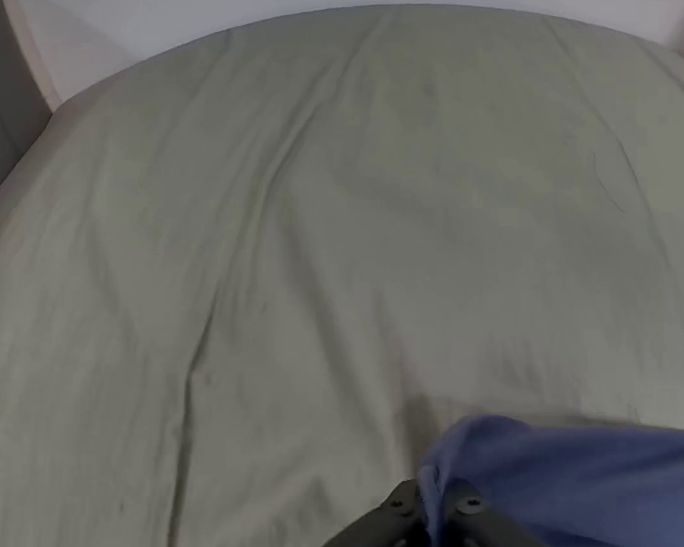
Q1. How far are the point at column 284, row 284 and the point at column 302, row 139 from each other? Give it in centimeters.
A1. 14.1

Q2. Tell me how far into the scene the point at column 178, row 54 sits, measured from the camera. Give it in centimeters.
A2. 56.7

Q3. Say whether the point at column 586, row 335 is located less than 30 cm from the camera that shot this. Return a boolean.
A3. True

